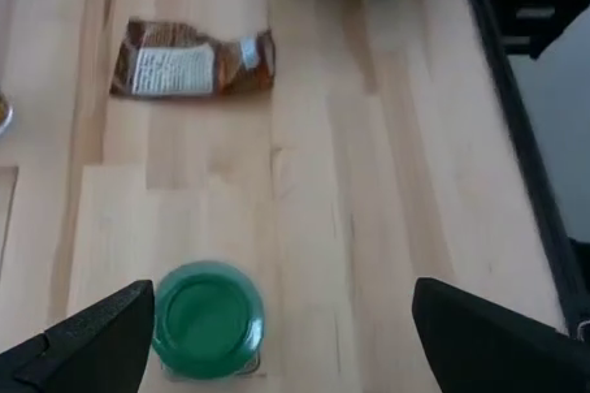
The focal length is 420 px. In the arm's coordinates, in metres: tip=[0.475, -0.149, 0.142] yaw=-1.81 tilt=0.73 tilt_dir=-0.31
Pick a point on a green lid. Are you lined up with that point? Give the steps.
Green lid: pixel (209, 307)
Going straight down, the gripper lands at: (266, 325)
Offset right in the image ≈ -0.021 m
Offset up in the image ≈ 0.006 m
Image right, in the arm's axes = (cos(yaw), sin(yaw)) = (cos(-1.81), sin(-1.81)) = (-0.237, -0.972)
Image up, in the arm's axes = (-sin(yaw), cos(yaw)) = (0.972, -0.237)
Move = offset right * image right + offset up * image up = -0.021 * (-0.237, -0.972) + 0.006 * (0.972, -0.237) = (0.011, 0.019) m
Goal = tip + move = (0.475, -0.149) + (0.011, 0.019) = (0.486, -0.130) m
Distance to move = sqrt(0.011^2 + 0.019^2) = 0.022 m
Lined up (within 0.02 m)? 0.022 >= 0.02, so no
